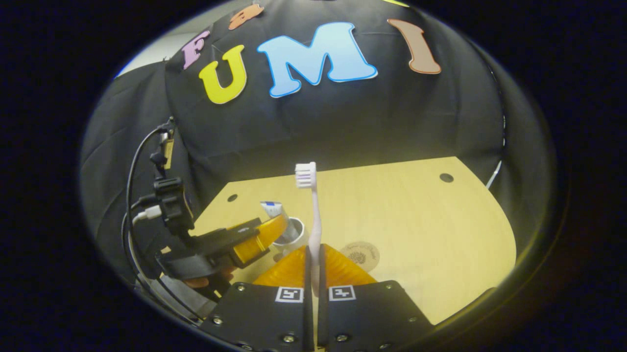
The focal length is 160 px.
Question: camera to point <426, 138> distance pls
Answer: roughly 0.465 m

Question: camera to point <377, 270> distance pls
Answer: roughly 0.255 m

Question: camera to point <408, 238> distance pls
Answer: roughly 0.296 m

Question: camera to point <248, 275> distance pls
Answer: roughly 0.298 m

